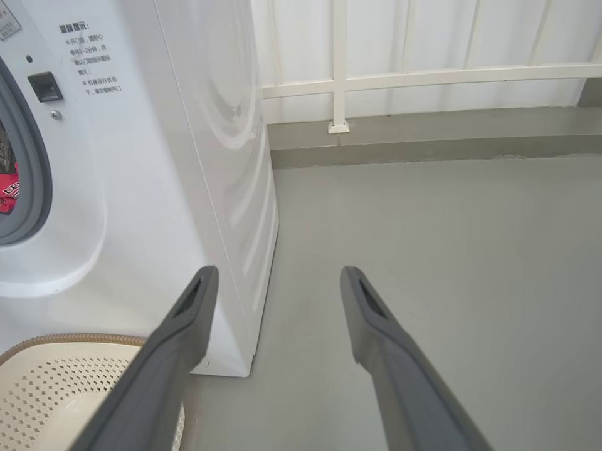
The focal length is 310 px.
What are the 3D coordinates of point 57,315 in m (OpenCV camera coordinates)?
(-0.336, 0.125, 0.385)

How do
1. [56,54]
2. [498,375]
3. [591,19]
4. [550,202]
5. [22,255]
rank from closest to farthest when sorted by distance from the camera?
[56,54], [22,255], [498,375], [550,202], [591,19]

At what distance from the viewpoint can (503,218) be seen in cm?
72.5

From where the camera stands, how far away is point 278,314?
22.39 inches

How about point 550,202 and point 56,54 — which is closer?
point 56,54

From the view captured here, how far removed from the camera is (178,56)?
0.789ft

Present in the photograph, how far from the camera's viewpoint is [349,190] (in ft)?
2.82

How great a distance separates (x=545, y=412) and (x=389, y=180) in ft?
1.96

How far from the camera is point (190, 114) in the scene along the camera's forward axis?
0.867 feet

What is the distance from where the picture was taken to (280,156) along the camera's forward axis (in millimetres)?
957

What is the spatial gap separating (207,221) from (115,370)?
1.051ft

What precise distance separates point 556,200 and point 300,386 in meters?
0.72

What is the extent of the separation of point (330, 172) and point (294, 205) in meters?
0.19

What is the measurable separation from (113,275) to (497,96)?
1211 mm

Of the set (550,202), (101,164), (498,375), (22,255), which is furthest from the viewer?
(550,202)

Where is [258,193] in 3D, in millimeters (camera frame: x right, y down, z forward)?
(-77, -55, 532)

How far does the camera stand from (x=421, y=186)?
0.85 m

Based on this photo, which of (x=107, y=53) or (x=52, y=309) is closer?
(x=107, y=53)

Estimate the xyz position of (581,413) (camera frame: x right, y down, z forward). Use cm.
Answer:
(36.3, 24.3, 41.7)

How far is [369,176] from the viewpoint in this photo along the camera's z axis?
908 millimetres

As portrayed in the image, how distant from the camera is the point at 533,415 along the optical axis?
419 mm

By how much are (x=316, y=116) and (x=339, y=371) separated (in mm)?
815

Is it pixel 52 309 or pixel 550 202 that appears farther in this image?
pixel 550 202
